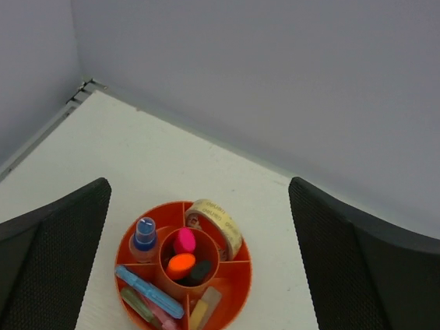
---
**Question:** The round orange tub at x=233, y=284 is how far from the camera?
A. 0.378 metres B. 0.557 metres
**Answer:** A. 0.378 metres

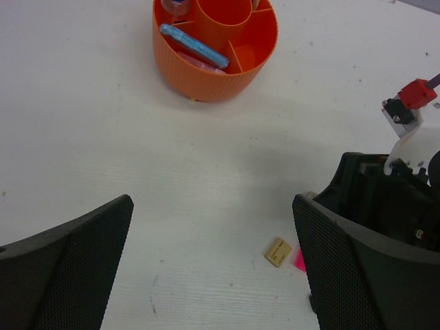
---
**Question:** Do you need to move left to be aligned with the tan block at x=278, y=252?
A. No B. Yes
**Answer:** A. No

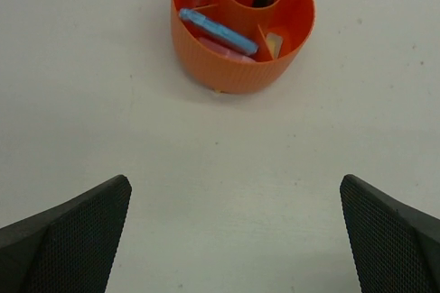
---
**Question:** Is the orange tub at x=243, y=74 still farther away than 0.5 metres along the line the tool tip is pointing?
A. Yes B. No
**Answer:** B. No

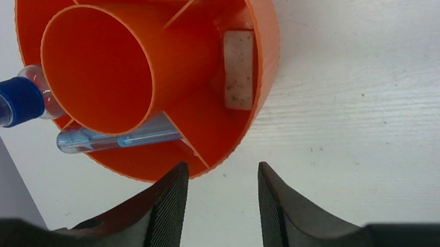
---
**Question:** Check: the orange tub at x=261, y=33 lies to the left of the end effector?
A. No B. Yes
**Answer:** A. No

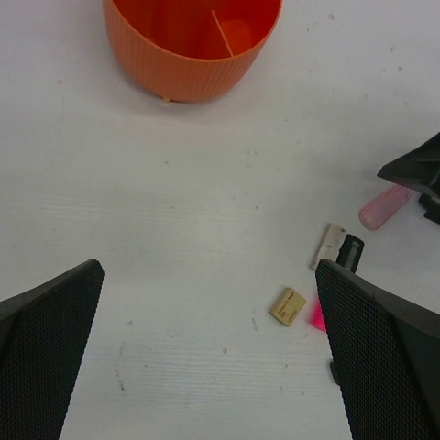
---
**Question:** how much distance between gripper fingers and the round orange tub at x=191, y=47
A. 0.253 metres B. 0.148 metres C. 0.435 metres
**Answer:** A. 0.253 metres

